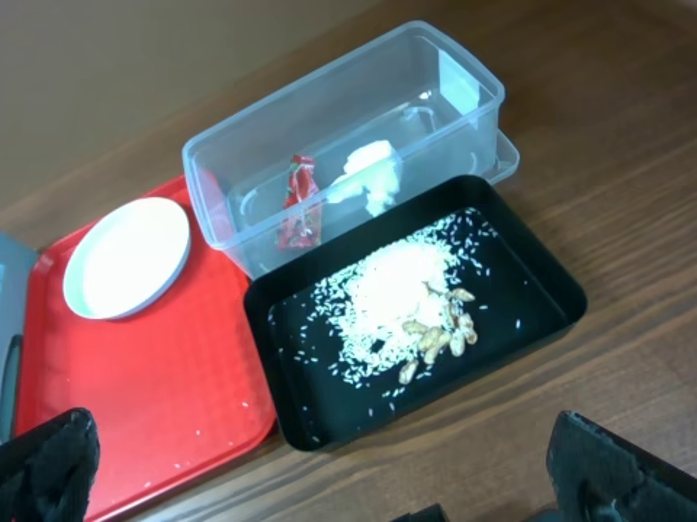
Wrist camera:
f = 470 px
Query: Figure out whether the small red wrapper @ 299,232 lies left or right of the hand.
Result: left
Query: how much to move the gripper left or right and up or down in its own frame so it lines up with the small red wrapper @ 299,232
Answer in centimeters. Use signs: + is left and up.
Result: (2.5, -9.7)
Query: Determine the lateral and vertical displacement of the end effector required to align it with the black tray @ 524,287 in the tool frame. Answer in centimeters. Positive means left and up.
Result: (-18.0, -12.7)
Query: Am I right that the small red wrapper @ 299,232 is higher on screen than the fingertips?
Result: yes
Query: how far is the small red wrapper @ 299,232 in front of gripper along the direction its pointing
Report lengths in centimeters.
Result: 36.0
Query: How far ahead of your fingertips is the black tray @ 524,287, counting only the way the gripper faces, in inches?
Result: 11.9
